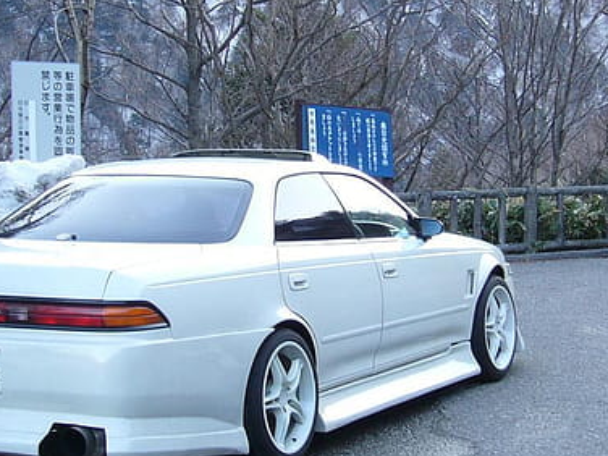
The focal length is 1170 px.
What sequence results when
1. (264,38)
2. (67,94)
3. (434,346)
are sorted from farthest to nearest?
(264,38)
(67,94)
(434,346)

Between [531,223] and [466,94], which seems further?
[466,94]

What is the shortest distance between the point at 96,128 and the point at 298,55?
877 inches

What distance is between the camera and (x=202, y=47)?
2165 centimetres

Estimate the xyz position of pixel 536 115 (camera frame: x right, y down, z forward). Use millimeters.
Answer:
(5483, -2659, 27578)

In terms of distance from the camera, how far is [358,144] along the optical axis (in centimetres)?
1544

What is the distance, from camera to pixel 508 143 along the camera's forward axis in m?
27.3

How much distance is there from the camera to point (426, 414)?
669cm

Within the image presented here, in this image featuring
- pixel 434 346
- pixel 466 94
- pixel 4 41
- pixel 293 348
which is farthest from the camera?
pixel 4 41

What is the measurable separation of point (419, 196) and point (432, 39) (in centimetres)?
1129

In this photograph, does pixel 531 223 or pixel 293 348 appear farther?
pixel 531 223

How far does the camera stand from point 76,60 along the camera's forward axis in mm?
19521

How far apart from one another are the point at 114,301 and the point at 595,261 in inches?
517

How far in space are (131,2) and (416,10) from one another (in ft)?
19.8

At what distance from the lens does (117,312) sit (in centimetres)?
467

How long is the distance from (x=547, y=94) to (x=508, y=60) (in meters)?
1.52

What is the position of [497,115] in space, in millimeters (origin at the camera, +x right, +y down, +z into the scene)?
(4868, -2834, 29398)

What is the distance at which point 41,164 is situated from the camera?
37.0 feet

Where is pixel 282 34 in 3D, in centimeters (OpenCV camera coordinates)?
(-44, -391, 2351)

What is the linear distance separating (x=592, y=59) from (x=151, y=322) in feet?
81.4

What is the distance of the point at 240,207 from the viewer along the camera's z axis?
5.60 metres

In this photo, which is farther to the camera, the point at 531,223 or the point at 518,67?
the point at 518,67

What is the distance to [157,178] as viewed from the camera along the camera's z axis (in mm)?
5910
